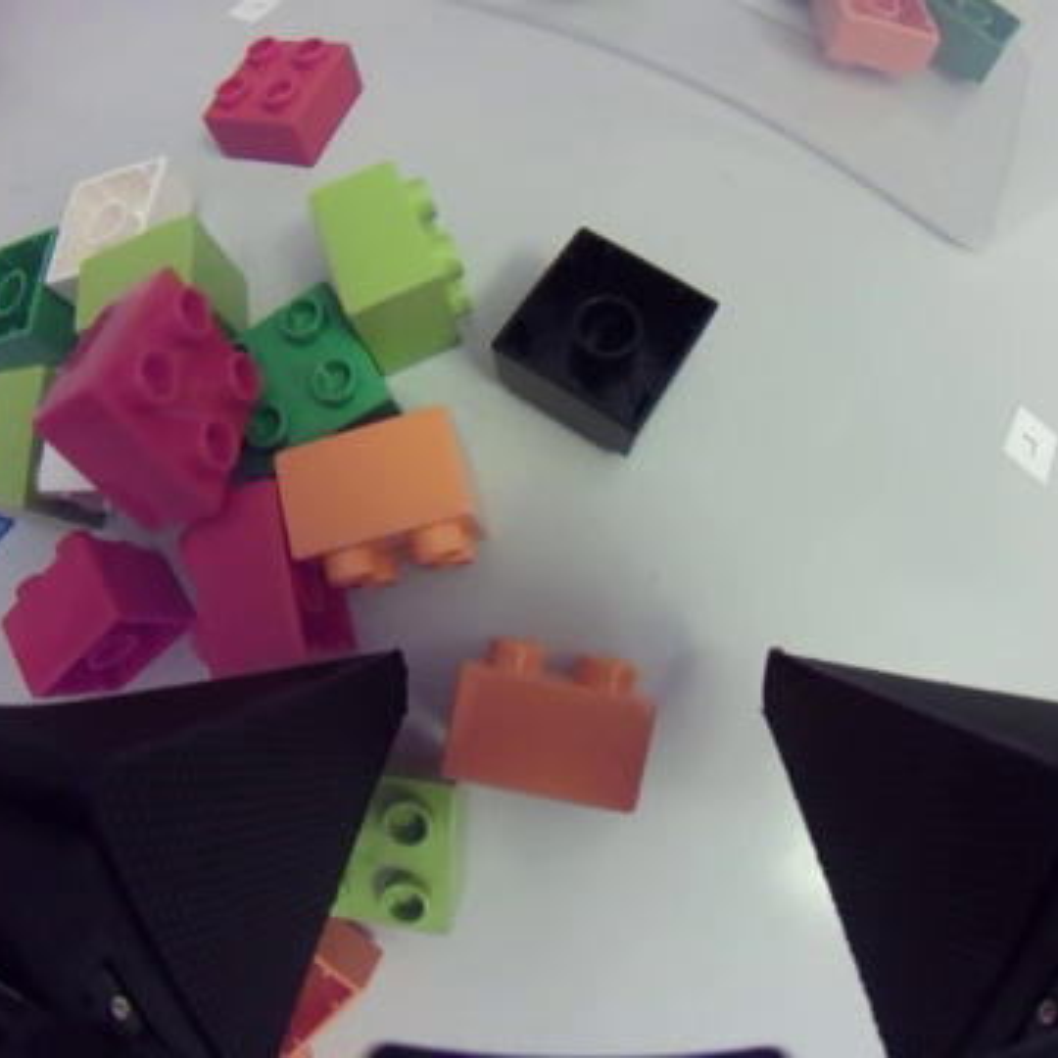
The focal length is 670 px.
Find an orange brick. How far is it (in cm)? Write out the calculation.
Pixel: (553, 727)
Endpoints: (453, 702), (649, 741)
Size in pixels = √((649 - 453)² + (741 - 702)²) = 200 px
Real size ≈ 3.1 cm
Distance = focal length · real size / size in pixels = 670 · 3.1 / 200 = 10.4 cm
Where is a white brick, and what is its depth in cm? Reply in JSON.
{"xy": [121, 216], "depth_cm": 12.4}
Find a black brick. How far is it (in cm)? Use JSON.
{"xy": [601, 330], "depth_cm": 12.8}
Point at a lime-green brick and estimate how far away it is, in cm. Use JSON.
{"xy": [389, 260], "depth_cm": 11.3}
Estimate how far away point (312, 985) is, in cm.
9.7
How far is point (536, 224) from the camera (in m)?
0.150
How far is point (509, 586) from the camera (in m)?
0.134
